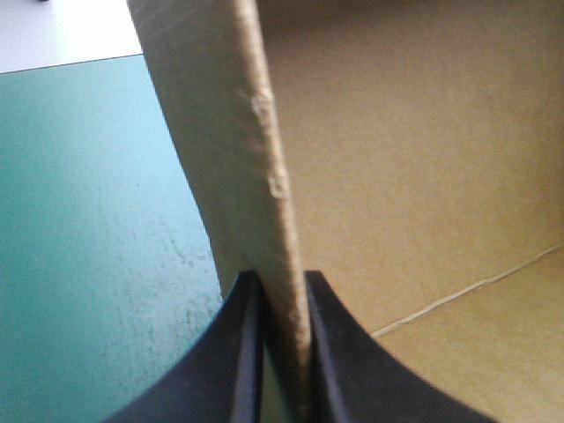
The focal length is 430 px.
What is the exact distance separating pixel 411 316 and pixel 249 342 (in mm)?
166

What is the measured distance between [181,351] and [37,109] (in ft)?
0.956

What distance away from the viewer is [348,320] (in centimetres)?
8.9

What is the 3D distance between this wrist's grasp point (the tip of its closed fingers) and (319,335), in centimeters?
3.6

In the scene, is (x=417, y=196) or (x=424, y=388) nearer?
(x=424, y=388)

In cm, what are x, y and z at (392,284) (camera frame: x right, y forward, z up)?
(5.8, 22.0, -4.8)

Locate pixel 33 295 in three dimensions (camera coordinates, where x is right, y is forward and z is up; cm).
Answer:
(-20.0, 36.0, -8.7)

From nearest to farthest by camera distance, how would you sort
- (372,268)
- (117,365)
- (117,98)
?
(372,268)
(117,365)
(117,98)

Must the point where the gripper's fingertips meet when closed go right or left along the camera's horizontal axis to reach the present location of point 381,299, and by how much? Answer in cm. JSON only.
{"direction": "right", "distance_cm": 5.0}

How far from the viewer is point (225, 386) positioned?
0.222 feet

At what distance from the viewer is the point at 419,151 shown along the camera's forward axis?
215mm

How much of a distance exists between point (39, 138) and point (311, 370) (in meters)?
0.435

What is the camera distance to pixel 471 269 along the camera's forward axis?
237mm

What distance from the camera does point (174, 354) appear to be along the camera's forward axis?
355 mm

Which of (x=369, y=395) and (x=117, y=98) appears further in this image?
(x=117, y=98)

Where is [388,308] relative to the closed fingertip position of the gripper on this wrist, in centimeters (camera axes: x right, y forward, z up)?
(5.4, 10.1, -2.9)

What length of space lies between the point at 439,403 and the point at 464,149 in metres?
0.186

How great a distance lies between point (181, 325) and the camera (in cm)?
36.8

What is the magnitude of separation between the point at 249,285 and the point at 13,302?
329 millimetres

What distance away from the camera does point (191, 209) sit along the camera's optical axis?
42.8cm

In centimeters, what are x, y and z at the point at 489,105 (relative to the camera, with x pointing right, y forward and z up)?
(10.8, 22.6, 4.3)

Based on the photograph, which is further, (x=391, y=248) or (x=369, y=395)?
(x=391, y=248)

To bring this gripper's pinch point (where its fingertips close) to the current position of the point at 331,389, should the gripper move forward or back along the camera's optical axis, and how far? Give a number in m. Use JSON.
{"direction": "back", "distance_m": 0.053}

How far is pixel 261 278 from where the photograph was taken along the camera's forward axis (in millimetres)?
107

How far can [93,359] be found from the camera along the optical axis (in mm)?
343

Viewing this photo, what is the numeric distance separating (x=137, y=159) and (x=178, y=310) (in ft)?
0.541

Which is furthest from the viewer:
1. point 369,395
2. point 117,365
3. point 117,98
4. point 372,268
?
point 117,98
